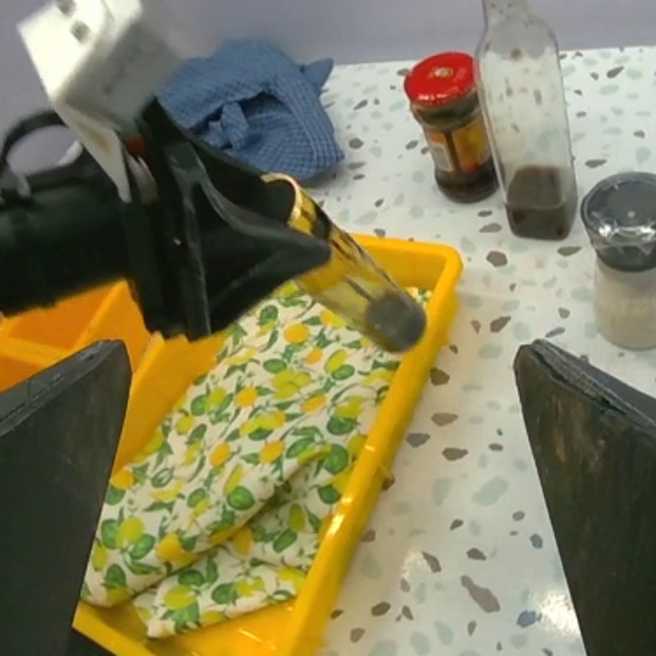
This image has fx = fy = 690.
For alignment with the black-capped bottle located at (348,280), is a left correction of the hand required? No.
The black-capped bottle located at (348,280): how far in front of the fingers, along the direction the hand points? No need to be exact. 16 cm.
